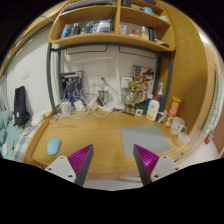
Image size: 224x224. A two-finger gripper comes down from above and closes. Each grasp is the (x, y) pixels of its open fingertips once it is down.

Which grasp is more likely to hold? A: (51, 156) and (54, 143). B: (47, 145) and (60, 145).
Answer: B

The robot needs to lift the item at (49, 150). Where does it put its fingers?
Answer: [[46, 150], [59, 151]]

